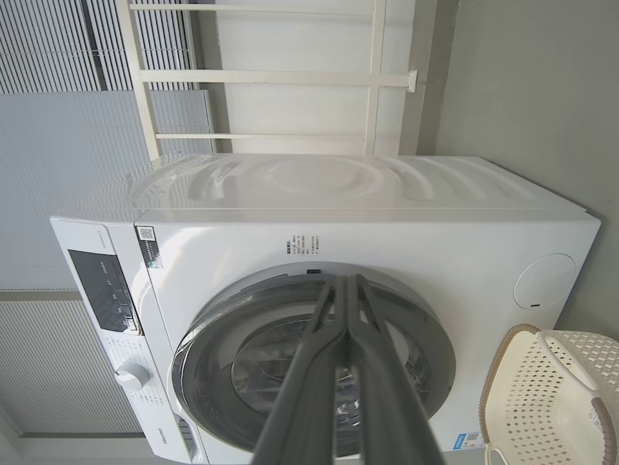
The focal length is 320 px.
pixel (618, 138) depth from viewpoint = 0.41 meters
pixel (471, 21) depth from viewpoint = 0.84 meters
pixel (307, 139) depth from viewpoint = 1.14 meters
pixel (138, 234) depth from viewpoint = 0.43 meters
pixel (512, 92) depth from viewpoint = 0.66 meters
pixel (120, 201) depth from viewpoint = 0.47 meters
